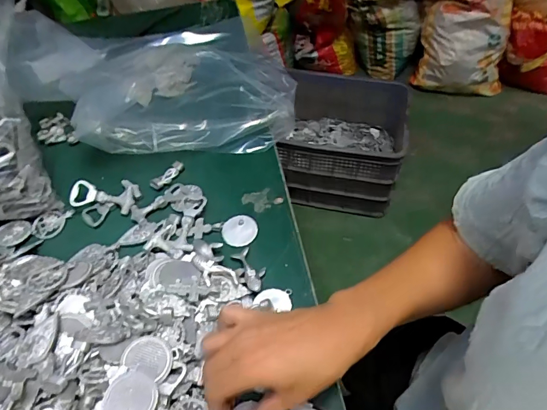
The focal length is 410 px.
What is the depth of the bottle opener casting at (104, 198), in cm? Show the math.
Endpoints: (71, 188), (138, 199)
Actual size ≈ 7.8 cm
Size in the image = √((138 − 71)² + (199 − 188)²) = 68 px
Depth = focal length × actual size / size in the image = 410 × 7.8 / 68 = 47.0 cm
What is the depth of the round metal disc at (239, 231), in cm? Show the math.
Endpoints: (221, 231), (258, 231)
Actual size ≈ 4.0 cm
Size in the image = 258 − 221 = 37 px
Depth = focal length × actual size / size in the image = 410 × 4.0 / 37 = 44.3 cm
